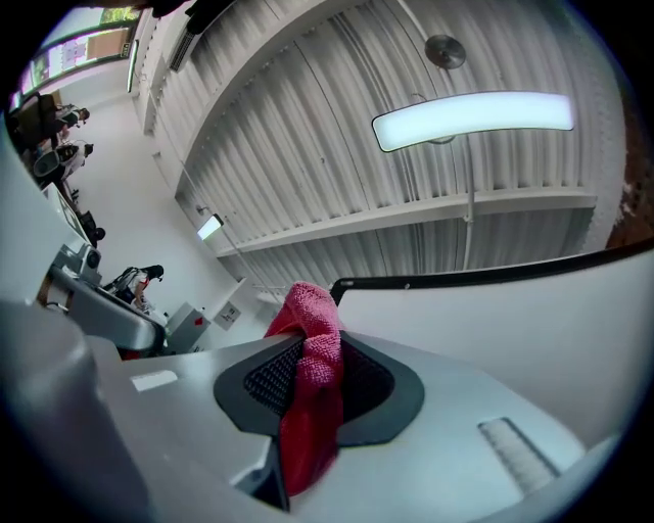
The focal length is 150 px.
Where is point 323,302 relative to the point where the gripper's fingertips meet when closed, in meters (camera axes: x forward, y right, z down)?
(0.001, 0.006, -0.018)

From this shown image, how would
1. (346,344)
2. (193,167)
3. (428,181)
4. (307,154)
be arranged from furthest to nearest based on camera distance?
(193,167), (307,154), (428,181), (346,344)

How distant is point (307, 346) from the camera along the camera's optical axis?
8.9 centimetres

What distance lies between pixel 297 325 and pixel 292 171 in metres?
1.657

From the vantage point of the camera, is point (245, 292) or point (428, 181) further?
point (245, 292)

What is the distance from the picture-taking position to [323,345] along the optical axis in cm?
8.8

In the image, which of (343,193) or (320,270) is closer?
(343,193)

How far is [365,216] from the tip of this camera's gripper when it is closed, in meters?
1.333

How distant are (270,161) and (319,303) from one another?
71.84 inches

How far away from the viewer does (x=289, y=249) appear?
2.228 m

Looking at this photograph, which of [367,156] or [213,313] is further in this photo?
[213,313]

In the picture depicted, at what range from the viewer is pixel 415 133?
1.914 ft

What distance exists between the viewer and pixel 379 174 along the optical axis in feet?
3.770

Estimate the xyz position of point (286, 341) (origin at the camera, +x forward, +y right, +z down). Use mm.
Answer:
(86, -23, 54)

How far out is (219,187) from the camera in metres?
2.110

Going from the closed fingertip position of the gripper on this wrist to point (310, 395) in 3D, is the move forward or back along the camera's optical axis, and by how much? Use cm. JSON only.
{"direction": "back", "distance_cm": 3.3}

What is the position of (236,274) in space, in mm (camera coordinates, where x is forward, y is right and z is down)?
(3521, -2164, 520)

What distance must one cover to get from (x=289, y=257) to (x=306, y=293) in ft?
7.555

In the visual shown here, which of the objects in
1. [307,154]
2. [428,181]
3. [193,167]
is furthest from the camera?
[193,167]

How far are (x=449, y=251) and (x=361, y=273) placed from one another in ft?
3.297

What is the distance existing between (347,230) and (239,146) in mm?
1643

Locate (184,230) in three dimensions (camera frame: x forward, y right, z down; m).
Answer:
(2.800, -3.171, -0.520)

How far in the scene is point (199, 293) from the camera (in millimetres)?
2817

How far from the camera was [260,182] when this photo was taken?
1724 mm

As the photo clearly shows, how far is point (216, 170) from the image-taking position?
1911 mm

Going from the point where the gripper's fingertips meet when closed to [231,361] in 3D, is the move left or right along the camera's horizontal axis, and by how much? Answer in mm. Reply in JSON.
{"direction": "left", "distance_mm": 38}

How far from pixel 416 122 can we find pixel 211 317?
13.628ft
